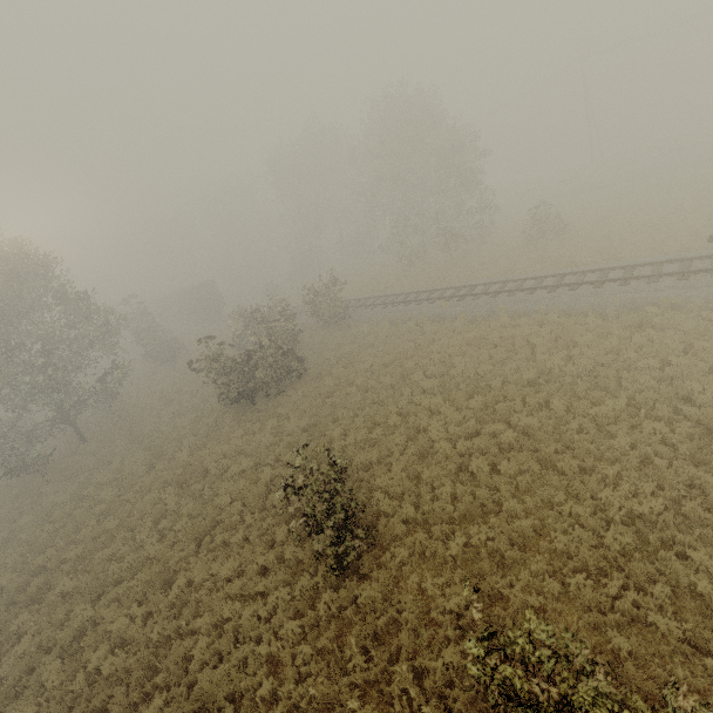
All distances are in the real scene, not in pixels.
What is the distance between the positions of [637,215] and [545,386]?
20.9 meters

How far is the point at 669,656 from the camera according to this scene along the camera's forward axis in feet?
21.8

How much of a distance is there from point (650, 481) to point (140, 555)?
16.4m

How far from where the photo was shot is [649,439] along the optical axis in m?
10.3

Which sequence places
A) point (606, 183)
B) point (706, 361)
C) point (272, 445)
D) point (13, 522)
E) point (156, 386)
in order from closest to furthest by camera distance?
point (706, 361)
point (272, 445)
point (13, 522)
point (156, 386)
point (606, 183)

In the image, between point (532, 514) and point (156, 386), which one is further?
point (156, 386)

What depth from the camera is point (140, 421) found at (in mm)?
26399

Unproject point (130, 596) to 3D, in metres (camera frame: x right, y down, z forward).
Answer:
(-7.15, 7.59, 12.08)

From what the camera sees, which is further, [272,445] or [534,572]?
[272,445]

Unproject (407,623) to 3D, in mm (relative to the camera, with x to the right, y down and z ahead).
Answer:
(1161, 6043, 8634)

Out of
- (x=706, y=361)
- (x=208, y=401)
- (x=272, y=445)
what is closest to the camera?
(x=706, y=361)

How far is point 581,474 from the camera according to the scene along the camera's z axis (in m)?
10.3

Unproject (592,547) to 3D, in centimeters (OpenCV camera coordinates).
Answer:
(540, 434, 863)

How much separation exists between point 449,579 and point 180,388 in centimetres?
2547

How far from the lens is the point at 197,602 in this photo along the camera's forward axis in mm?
11376

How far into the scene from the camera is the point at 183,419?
23448 millimetres

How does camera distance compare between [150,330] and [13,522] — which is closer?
[13,522]

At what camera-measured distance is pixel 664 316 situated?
15.0 metres

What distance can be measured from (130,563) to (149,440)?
939 centimetres

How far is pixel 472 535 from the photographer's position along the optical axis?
9708 mm

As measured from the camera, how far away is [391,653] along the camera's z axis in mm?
8300
